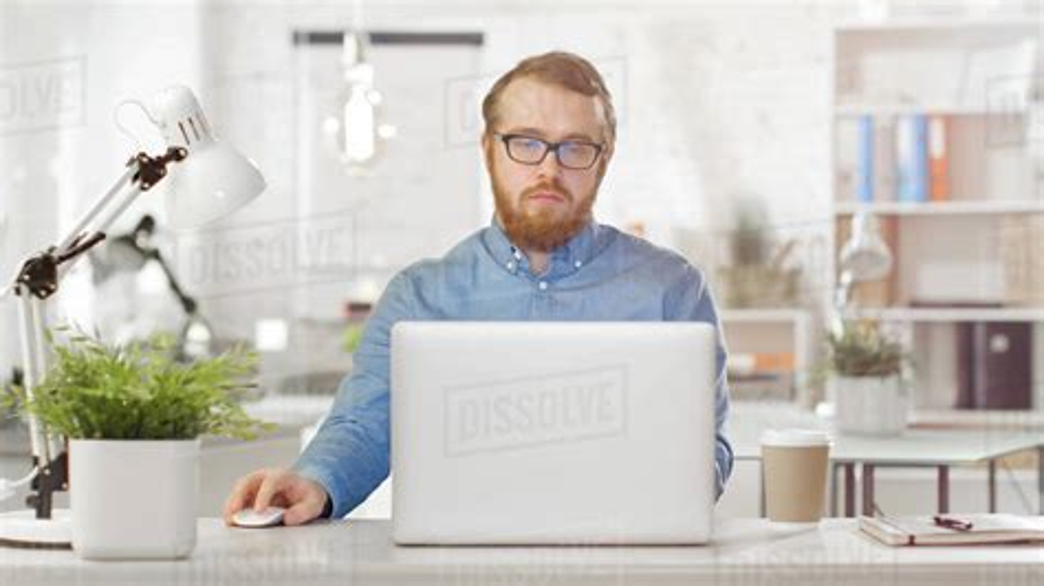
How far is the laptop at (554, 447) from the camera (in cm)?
200.2
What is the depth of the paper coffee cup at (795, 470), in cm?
226.4
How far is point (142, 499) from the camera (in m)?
1.92
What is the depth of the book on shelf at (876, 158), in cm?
636.7
